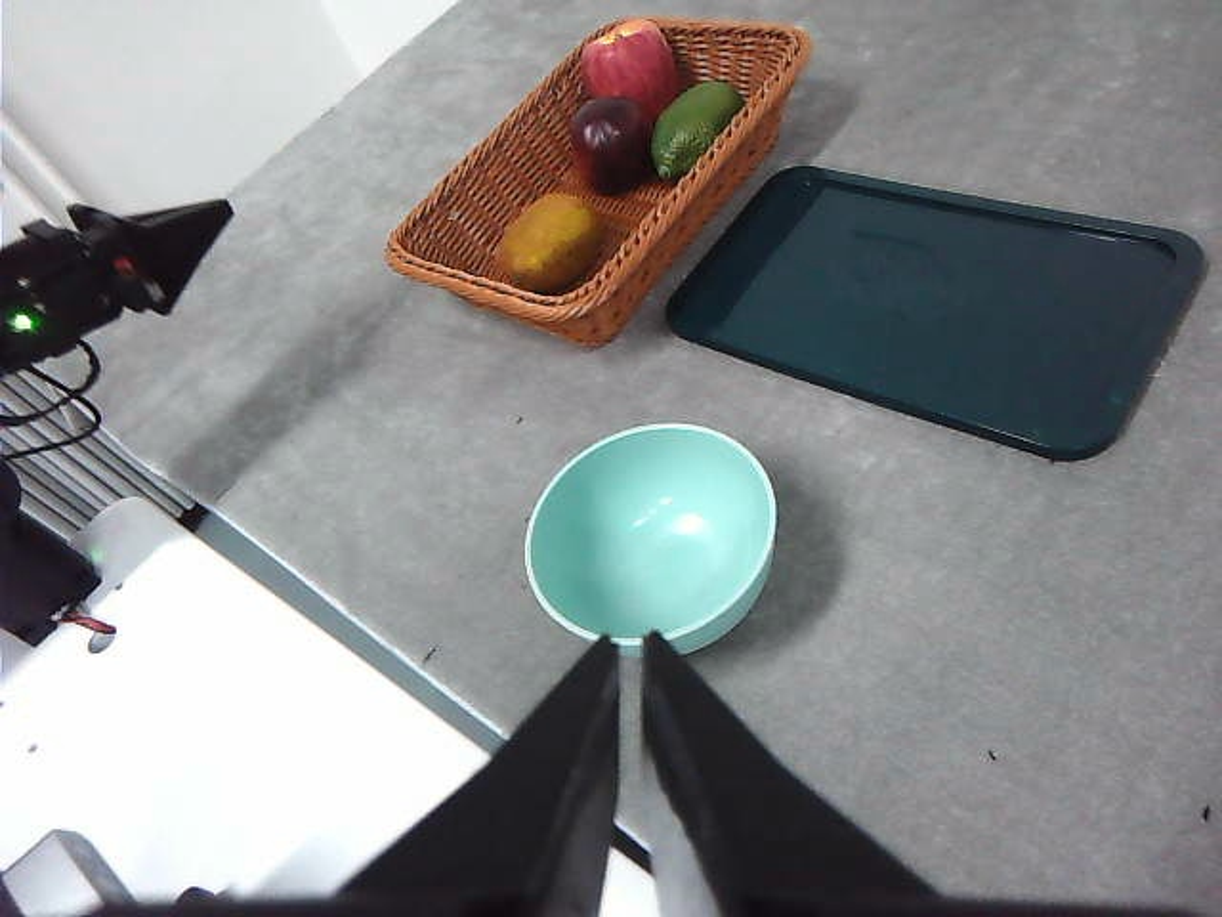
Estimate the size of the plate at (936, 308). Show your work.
Physical size ≈ 27.3 cm
Edge pixels: (728, 226), (1162, 360)
Size in pixels = √((1162 − 728)² + (360 − 226)²) = 454 px
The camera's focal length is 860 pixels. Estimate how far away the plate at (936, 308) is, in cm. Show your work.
Depth = focal length × physical size / size in pixels = 860 × 27.3 / 454 = 51.7 cm
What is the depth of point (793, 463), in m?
0.46
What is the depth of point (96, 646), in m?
0.52
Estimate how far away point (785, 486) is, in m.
0.46
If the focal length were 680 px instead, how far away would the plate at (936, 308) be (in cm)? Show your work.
Depth = focal length × physical size / size in pixels = 680 × 27.3 / 454 = 40.9 cm
